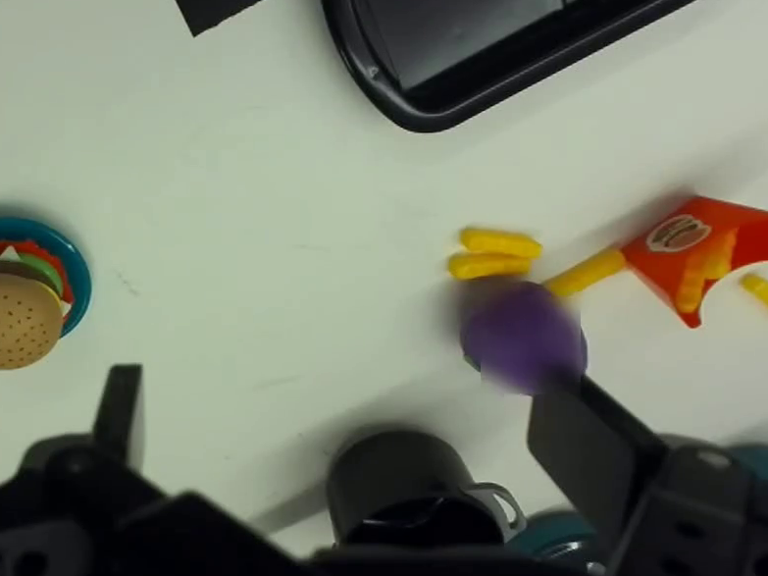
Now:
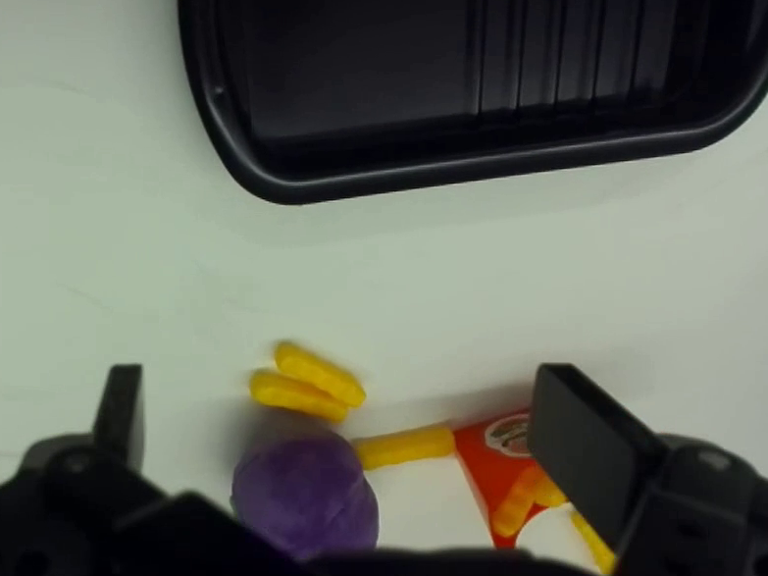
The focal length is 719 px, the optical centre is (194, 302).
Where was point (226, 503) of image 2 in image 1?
[455, 363]
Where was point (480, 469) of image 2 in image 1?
[651, 269]
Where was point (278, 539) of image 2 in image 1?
[511, 370]
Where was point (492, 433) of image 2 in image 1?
[653, 239]
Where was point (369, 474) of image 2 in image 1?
[562, 303]
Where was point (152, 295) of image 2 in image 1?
[358, 229]
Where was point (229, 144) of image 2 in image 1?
[392, 103]
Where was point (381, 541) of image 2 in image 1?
[587, 354]
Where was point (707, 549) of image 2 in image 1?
on the gripper
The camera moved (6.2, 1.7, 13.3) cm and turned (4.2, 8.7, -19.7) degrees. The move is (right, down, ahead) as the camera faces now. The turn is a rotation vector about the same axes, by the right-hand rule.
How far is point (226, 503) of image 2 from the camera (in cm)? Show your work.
In image 1: (455, 363)
Lens distortion: small
Without the rotation = (455, 363) rotated by (-4.2, -8.7, 19.7) degrees = (298, 476)
Shift in x = 298 − 226 = 72 px
Pixels from centre = 298 − 194 = 104 px
Depth = (focal length × move right − pixels from centre × move ahead) ÷ shift = (719 × 6.2 − 104 × 13.3) ÷ 72 = (4457.8 − 1383.2) ÷ 72 = 3074.6 ÷ 72 = 42.7 cm
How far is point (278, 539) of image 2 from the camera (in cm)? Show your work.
In image 1: (511, 370)
Lens distortion: small
Without the rotation = (511, 370) rotated by (-4.2, -8.7, 19.7) degrees = (345, 500)
Shift in x = 345 − 278 = 67 px
Pixels from centre = 345 − 194 = 151 px
Depth = (focal length × move right − pixels from centre × move ahead) ÷ shift = (719 × 6.2 − 151 × 13.3) ÷ 67 = (4457.8 − 2008.3) ÷ 67 = 2449.5 ÷ 67 = 36.6 cm
